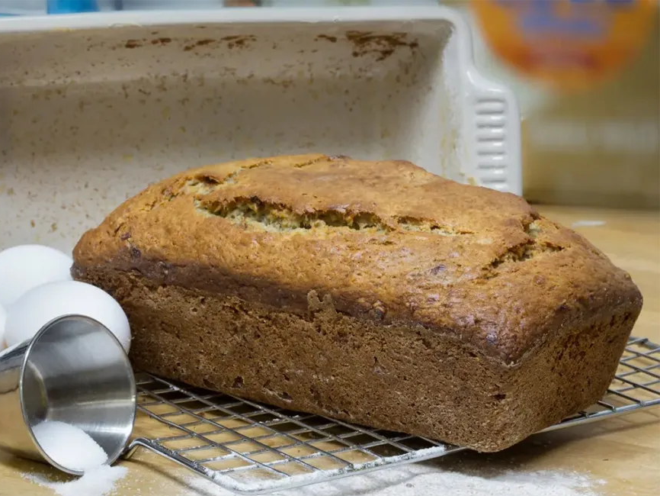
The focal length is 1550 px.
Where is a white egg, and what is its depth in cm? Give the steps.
Location: (64, 304)
Edges: (8, 312), (123, 310)
Span in pixels = √((123 - 8)² + (312 - 310)²) = 115 px
Physical span ≈ 4.7 cm
Distance = focal length · physical span / span in pixels = 1550 · 4.7 / 115 = 63.3 cm
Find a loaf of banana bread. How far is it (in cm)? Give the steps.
Location: (365, 295)
Edges: (76, 249), (626, 338)
Span in pixels = √((626 - 76)² + (338 - 249)²) = 557 px
Physical span ≈ 21.7 cm
Distance = focal length · physical span / span in pixels = 1550 · 21.7 / 557 = 60.4 cm
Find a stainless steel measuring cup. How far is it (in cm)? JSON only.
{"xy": [59, 390], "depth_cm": 60.1}
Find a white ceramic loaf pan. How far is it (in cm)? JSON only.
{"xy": [183, 113], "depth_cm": 80.4}
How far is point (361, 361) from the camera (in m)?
0.594
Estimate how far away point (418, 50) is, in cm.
78.5
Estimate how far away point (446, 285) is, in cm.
57.0
